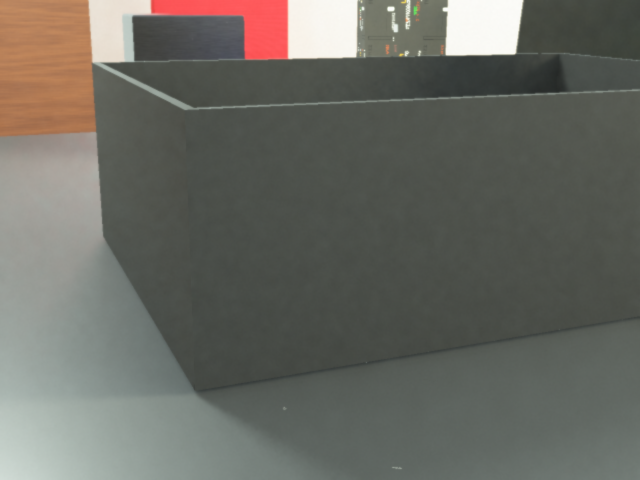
1. Measured from the camera, is the surface at 255,204 farther than the surface at 343,52? Return a boolean.
False
2. Measured from the camera, is the surface at 568,266 farther than the surface at 290,215? Return a boolean.
True
3. Measured from the camera, is the surface at 346,197 farther than the surface at 113,83? Return a boolean.
False
4. Now find how far the surface at 343,52 is from the surface at 346,197. Reply in plain English.
Going straight from the surface at 346,197 to the surface at 343,52 covers 323.9 cm.
